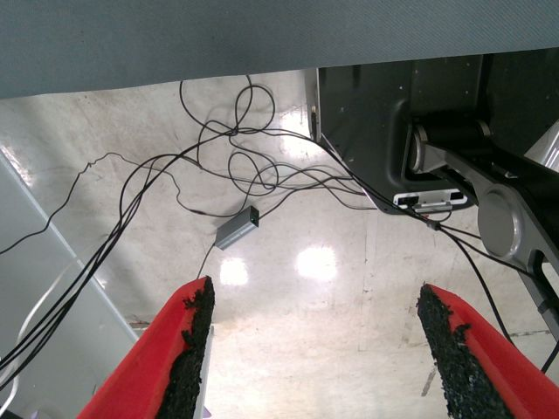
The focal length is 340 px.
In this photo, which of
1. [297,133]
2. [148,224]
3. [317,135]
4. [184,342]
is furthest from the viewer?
[148,224]

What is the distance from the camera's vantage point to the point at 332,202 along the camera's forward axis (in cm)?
139.5

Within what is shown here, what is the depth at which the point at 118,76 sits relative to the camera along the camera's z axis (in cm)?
18.1

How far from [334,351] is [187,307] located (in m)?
2.366

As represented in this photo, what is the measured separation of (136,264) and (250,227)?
0.658 metres

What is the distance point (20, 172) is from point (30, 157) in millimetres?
93

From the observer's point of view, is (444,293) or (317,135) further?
(317,135)

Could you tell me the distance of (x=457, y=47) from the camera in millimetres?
178

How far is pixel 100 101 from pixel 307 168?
725mm

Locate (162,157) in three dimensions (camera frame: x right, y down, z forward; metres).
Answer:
(-0.441, -0.199, 1.221)

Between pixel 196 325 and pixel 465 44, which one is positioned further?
pixel 465 44

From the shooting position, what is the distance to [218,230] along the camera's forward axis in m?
1.437

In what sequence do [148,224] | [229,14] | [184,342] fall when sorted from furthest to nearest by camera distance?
[148,224]
[229,14]
[184,342]

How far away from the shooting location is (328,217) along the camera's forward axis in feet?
4.747

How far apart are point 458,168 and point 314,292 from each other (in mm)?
1254

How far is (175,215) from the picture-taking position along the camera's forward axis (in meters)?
1.408

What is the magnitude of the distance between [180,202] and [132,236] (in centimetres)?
30.8

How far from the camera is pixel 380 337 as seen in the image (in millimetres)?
2129

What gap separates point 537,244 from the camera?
16.79 inches

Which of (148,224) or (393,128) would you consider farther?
(148,224)

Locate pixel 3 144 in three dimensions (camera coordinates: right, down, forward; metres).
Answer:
(-0.982, -0.238, 1.169)

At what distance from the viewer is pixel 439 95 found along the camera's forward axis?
0.814m

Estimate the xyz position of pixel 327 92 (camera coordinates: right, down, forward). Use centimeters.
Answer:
(9.8, -28.4, 79.8)
